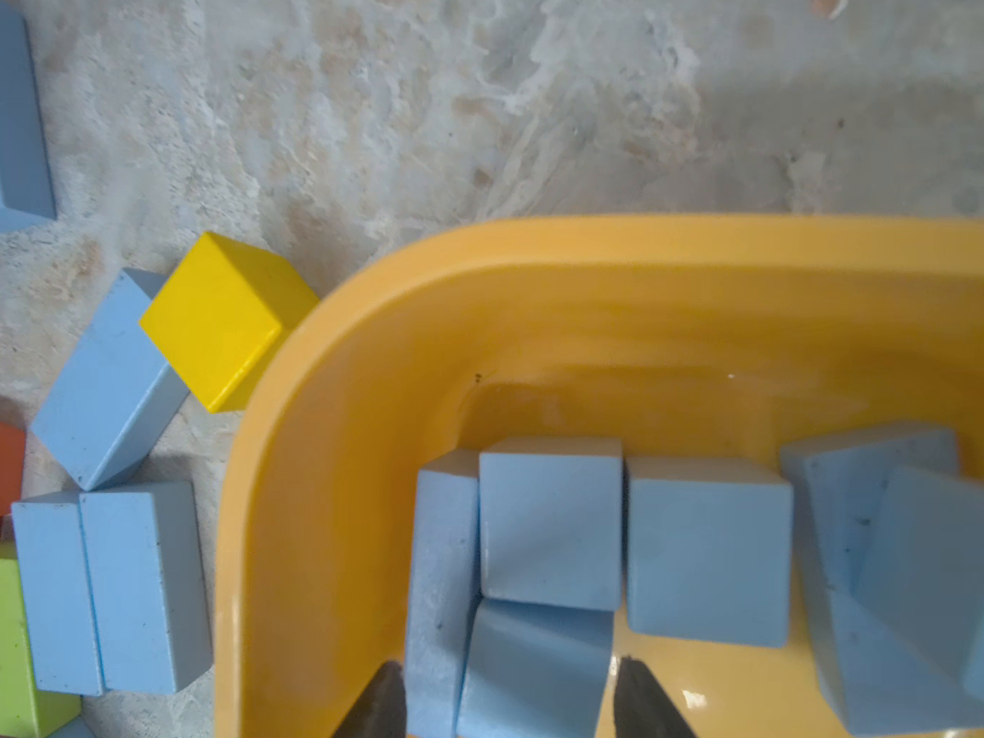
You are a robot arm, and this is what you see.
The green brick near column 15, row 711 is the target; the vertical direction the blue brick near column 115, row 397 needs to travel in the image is down.
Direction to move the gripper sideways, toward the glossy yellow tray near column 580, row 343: right.
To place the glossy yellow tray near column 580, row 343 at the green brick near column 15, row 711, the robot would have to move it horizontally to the left in the image.
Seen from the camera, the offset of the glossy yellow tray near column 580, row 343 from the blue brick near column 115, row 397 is 5.4 inches right, 0.5 inches up and 1.0 inches back.
